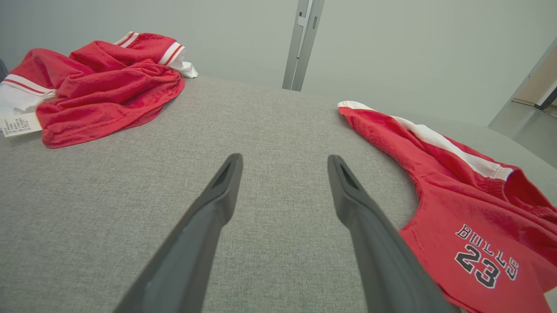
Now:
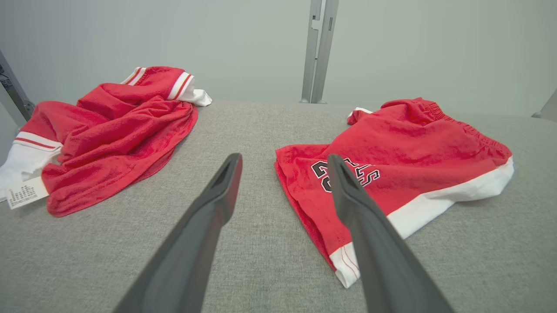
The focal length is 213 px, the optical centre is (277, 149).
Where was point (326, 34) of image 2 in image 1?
[309, 32]
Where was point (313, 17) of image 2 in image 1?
[300, 14]
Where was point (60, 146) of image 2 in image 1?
[51, 91]
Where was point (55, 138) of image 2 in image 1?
[47, 83]
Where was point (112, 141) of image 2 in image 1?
[107, 90]
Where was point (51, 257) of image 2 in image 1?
[46, 177]
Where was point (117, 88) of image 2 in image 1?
[110, 47]
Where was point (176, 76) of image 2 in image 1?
[168, 45]
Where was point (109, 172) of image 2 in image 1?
[103, 116]
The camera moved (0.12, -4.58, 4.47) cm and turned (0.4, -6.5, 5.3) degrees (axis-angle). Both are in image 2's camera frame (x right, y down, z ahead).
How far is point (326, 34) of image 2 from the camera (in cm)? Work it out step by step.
In image 1: (309, 32)
Lens distortion: small
Without the rotation = (309, 32) rotated by (-0.4, 6.5, -5.3) degrees = (323, 28)
Shift in y = 28 - 34 = -6 px, too small to triangulate
Depth by eye: about 64.8 cm
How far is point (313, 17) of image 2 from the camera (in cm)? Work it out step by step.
In image 1: (300, 14)
Lens distortion: small
Without the rotation = (300, 14) rotated by (-0.4, 6.5, -5.3) degrees = (312, 11)
Shift in y = 11 - 17 = -6 px, too small to triangulate
Depth by eye: about 61.9 cm
